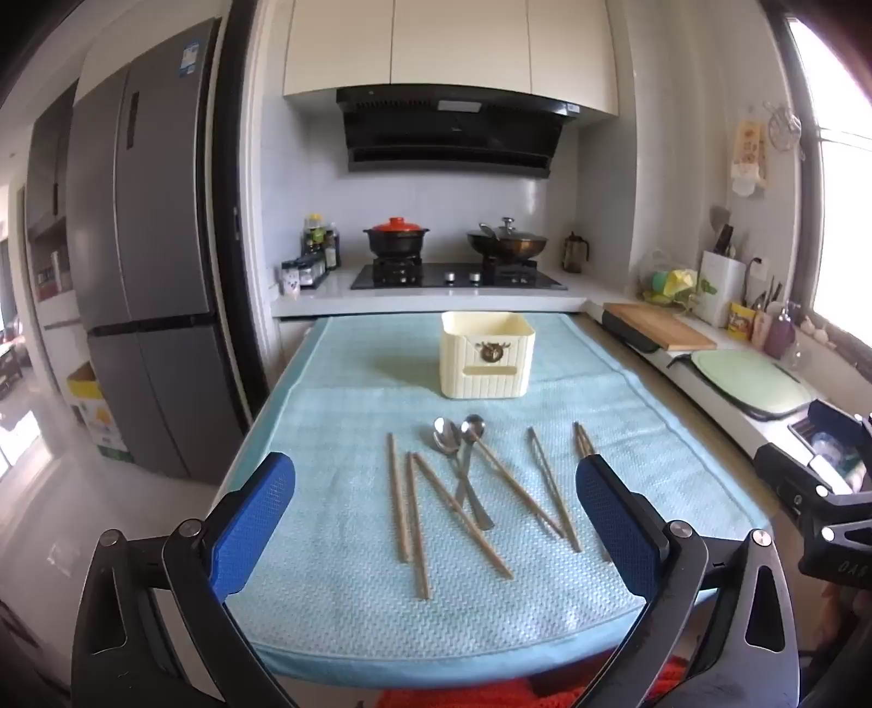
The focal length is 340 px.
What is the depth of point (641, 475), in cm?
41.4
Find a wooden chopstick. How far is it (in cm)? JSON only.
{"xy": [443, 493], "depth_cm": 40.9}
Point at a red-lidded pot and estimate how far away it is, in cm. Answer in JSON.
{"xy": [395, 239], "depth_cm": 113.9}
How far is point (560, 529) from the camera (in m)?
0.340
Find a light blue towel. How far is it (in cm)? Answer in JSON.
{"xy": [328, 608], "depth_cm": 25.5}
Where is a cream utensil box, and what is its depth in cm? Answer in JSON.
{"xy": [485, 350], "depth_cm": 56.4}
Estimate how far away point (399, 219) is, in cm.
117.5
